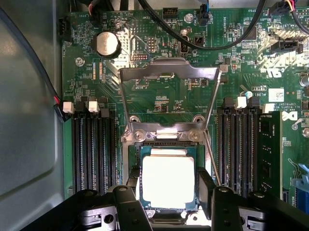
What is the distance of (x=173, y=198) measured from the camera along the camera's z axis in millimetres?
147

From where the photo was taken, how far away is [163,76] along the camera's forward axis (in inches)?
6.45

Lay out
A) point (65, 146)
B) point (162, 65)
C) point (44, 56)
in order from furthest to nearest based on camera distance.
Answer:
point (65, 146)
point (44, 56)
point (162, 65)

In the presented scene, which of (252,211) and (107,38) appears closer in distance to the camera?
(252,211)

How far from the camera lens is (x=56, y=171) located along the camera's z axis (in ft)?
0.522

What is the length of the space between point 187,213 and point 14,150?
137 mm

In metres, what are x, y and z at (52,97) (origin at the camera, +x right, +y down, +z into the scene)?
(-0.083, -0.017, 0.155)

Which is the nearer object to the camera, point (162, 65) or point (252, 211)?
point (252, 211)

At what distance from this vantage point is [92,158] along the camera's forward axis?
164mm

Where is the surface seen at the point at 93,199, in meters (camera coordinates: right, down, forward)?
(-0.030, 0.040, 0.092)

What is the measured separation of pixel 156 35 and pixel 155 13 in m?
0.031

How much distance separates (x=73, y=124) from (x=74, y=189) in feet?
0.190

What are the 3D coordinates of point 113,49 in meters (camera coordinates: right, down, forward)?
(-0.034, -0.058, 0.160)

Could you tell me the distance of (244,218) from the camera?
8.5cm

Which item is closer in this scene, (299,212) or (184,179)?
(299,212)

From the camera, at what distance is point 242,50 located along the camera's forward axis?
162 mm

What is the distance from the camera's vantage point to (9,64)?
0.360 ft

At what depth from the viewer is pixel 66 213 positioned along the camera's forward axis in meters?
0.080

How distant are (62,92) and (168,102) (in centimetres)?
9.3

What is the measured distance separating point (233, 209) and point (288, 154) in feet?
0.384

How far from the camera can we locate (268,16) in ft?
0.526

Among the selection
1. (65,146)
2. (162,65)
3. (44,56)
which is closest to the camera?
(162,65)

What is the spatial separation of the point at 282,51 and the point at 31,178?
21.9cm
